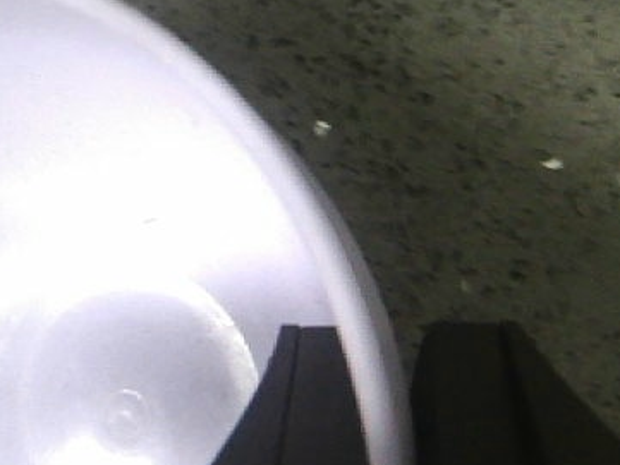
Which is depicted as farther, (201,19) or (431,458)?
(201,19)

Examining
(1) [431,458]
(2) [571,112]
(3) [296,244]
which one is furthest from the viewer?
(2) [571,112]

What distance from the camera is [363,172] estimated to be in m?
0.16

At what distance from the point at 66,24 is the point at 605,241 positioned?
10.0cm

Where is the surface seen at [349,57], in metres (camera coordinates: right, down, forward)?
(0.007, -0.033, 0.161)

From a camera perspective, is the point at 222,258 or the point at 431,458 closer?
the point at 431,458

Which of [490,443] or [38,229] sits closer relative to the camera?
[490,443]

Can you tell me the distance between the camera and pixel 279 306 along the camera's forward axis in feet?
0.47

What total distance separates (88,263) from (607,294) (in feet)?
0.31

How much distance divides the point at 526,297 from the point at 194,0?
0.09 m

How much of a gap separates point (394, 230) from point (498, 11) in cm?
4.6

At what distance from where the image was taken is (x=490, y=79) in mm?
157

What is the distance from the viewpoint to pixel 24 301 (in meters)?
0.16

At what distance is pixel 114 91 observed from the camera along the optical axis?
13.4 cm

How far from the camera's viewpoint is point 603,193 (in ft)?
0.51

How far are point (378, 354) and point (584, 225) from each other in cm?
7.9

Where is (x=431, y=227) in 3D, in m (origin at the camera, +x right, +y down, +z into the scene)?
(0.023, -0.001, 0.160)

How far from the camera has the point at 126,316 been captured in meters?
0.16

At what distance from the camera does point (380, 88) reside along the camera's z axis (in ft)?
0.53

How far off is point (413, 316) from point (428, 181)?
26mm

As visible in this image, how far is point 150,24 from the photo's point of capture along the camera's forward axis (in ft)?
0.35

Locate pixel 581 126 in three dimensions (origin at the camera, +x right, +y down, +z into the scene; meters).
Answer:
(0.051, -0.020, 0.154)

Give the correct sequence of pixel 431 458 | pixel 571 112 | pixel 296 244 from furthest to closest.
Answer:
1. pixel 571 112
2. pixel 296 244
3. pixel 431 458
